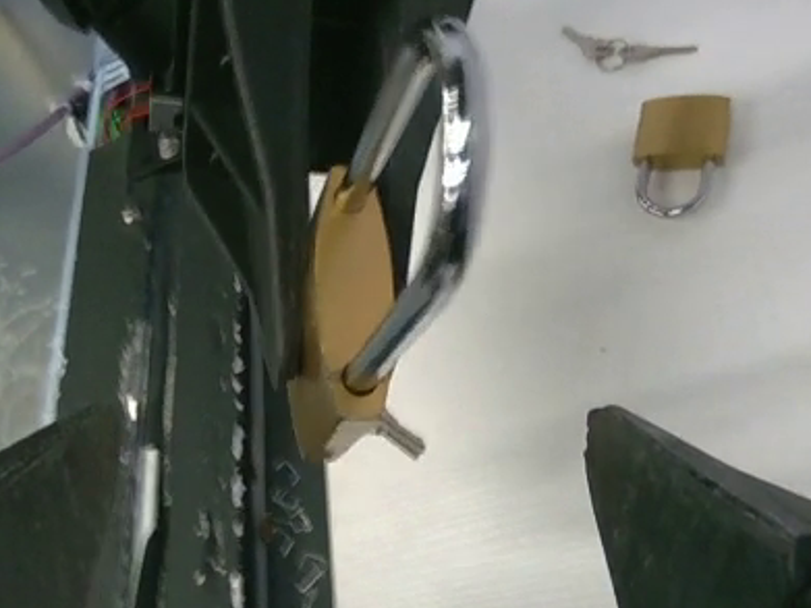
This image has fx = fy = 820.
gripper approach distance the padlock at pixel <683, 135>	20.1 centimetres
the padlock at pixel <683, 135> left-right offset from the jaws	right: 13.9 centimetres
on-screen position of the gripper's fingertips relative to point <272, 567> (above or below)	above
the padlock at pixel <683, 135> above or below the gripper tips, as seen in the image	above
